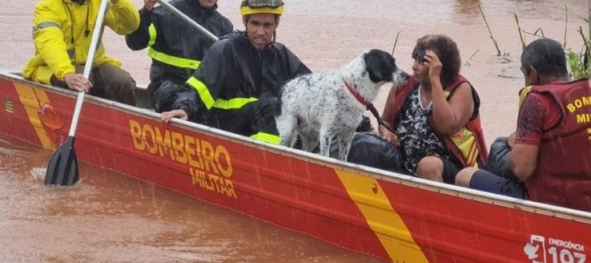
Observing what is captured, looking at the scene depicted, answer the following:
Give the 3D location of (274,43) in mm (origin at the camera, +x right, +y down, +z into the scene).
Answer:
(-135, -576, 6648)

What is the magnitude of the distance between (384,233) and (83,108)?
298 centimetres

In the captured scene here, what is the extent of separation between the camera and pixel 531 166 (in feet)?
16.1

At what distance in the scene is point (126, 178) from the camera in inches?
295

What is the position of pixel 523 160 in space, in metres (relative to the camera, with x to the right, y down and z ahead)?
(1.09, 0.14, 4.89)

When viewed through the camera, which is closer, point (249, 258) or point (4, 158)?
point (249, 258)

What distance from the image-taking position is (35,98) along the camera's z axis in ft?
26.3

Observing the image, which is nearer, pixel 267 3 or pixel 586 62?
pixel 267 3

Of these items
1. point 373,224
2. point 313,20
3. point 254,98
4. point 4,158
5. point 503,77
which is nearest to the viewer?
point 373,224

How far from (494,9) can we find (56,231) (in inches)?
531

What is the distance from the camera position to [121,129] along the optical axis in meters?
7.24

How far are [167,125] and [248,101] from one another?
56cm

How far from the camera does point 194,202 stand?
6961 mm

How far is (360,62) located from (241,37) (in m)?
1.12

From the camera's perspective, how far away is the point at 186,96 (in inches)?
259

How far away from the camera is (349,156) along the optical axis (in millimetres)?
6164

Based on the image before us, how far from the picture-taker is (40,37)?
24.6 feet

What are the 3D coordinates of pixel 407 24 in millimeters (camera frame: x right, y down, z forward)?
(1837, -1751, 16719)

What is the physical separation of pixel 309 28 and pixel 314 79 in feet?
33.4

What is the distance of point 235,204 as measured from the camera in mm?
6617

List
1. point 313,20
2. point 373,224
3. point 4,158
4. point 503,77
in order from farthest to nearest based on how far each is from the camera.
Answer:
1. point 313,20
2. point 503,77
3. point 4,158
4. point 373,224

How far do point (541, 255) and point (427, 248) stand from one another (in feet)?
2.36

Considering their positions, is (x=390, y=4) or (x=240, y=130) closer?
(x=240, y=130)
